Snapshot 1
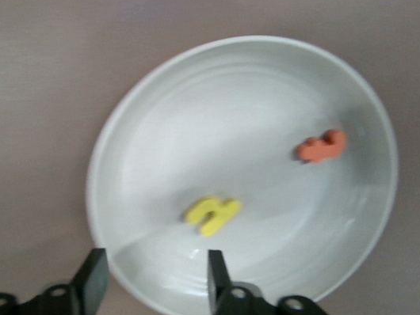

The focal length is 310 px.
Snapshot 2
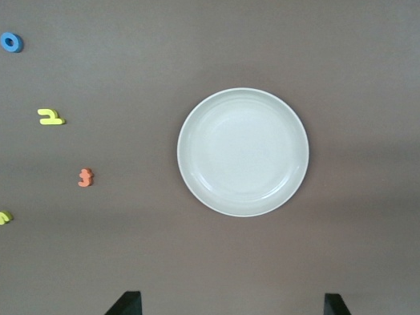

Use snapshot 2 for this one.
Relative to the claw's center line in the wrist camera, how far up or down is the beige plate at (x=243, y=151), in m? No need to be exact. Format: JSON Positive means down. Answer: {"down_m": -0.08}
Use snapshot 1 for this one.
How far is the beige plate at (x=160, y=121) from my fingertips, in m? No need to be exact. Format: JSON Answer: {"value_m": 0.09}
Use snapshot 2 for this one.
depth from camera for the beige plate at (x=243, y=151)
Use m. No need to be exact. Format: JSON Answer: {"value_m": 0.49}
